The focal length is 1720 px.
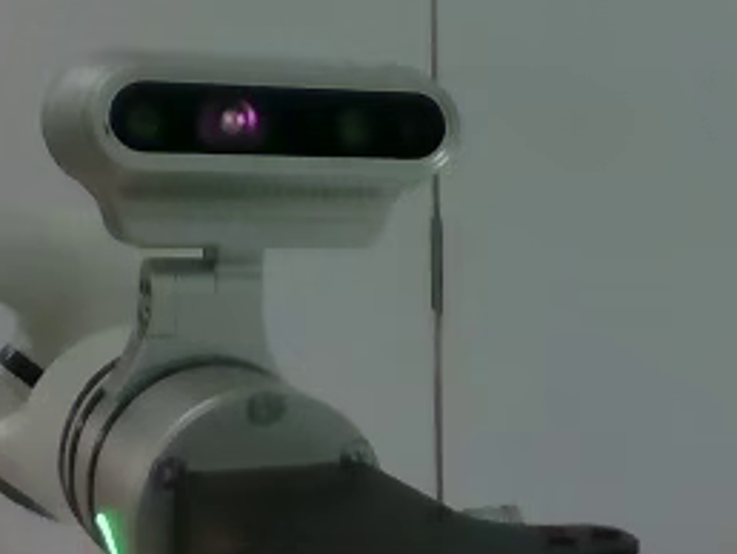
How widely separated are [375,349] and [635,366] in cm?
11.8

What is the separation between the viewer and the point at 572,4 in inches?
29.47

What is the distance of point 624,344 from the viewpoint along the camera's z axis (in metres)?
0.776

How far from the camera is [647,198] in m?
0.766

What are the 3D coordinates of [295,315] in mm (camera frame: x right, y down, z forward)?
(-32, 17, 763)

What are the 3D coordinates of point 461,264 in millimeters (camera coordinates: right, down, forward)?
(41, -6, 764)

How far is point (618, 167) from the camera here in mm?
762

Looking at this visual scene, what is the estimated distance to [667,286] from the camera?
77.3 cm

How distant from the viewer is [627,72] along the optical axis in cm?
75.6

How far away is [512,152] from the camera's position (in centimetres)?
75.7

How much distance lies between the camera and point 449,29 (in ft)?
2.446

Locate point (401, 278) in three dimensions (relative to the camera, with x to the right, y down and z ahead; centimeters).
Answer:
(1.4, 0.1, 76.4)

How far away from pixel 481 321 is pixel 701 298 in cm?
10.1

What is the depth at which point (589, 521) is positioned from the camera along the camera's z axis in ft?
2.583
